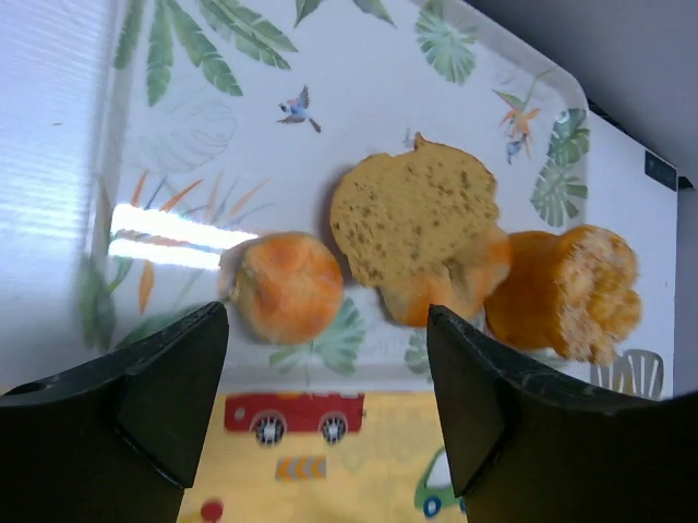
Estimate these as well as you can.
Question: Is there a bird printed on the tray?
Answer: Yes, a small bird is printed on the tray.

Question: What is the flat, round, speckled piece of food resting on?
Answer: It is resting partly on a bread-like piece and partly on the patterned tray.

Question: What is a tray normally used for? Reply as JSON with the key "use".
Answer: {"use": "carrying and serving food or drinks"}

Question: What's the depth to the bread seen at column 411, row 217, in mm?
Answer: 272 mm

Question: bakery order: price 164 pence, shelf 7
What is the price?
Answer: 164 pence

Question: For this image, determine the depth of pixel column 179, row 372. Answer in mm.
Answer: 104 mm

